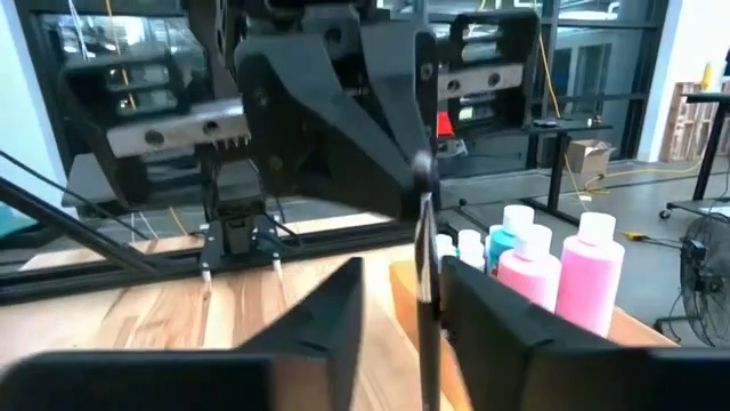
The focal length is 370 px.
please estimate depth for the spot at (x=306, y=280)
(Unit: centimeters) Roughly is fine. around 56 centimeters
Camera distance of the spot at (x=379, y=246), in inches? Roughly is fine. around 26 inches
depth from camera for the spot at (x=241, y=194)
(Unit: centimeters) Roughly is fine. around 55 centimeters
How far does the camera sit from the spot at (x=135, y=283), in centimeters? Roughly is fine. around 55 centimeters
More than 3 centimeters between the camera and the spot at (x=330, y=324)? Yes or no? yes
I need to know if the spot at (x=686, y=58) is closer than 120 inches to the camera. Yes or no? no
